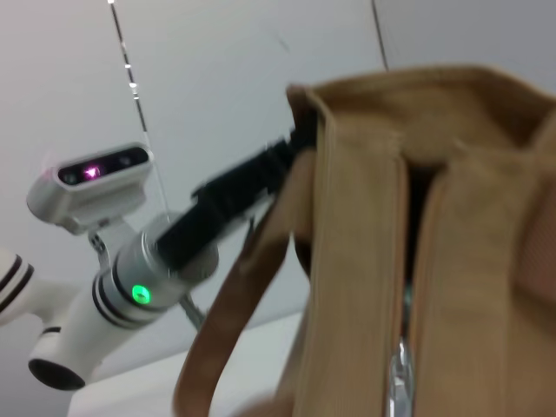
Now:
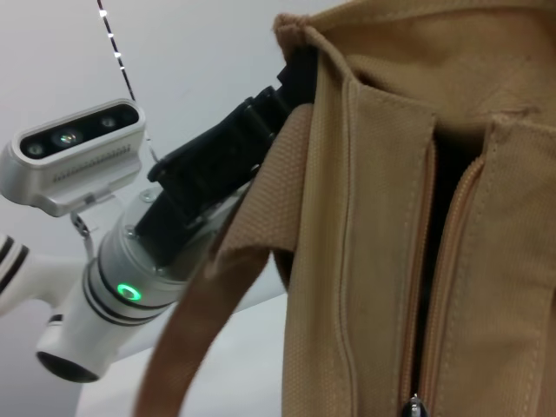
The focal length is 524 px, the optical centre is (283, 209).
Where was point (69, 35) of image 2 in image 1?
[87, 71]
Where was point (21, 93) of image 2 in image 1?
[37, 120]
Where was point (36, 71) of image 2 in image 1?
[53, 102]
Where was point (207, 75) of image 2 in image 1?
[211, 116]
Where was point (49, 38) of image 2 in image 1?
[69, 73]
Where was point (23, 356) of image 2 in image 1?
[10, 372]
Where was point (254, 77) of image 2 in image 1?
[254, 122]
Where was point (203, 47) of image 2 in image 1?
[210, 91]
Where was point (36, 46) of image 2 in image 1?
[55, 79]
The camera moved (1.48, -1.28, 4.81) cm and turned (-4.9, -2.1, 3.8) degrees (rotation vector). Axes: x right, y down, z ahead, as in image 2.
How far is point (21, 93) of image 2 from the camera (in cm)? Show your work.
In image 1: (37, 120)
Lens distortion: small
With the camera's turn undone = (37, 120) rotated by (4.9, 2.1, -3.8) degrees = (49, 91)
Parallax in x = 49 - 21 = 28 px
Pixels from centre = 49 - 283 = -234 px
Depth = (focal length * move right - pixels from centre * move ahead) / parallax = (524 * 1.48 - (-234) * 4.81) / 28 = (775.52 - (-1125.54)) / 28 = 1901.06 / 28 = 67.9 cm
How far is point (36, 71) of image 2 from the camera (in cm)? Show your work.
In image 1: (53, 102)
Lens distortion: small
With the camera's turn undone = (53, 102) rotated by (4.9, 2.1, -3.8) degrees = (63, 72)
Parallax in x = 63 - 36 = 27 px
Pixels from centre = 63 - 283 = -220 px
Depth = (focal length * move right - pixels from centre * move ahead) / parallax = (524 * 1.48 - (-220) * 4.81) / 27 = (775.52 - (-1058.2)) / 27 = 1833.72 / 27 = 67.9 cm
